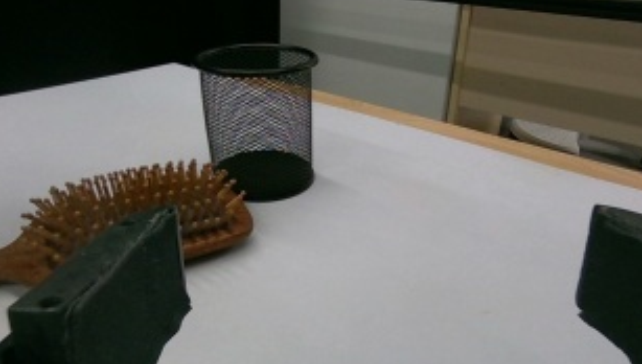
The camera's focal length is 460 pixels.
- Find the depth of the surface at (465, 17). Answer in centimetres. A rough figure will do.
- Around 142 cm
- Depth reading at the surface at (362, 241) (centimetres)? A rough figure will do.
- Around 30 cm
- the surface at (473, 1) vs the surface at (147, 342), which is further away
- The surface at (473, 1)
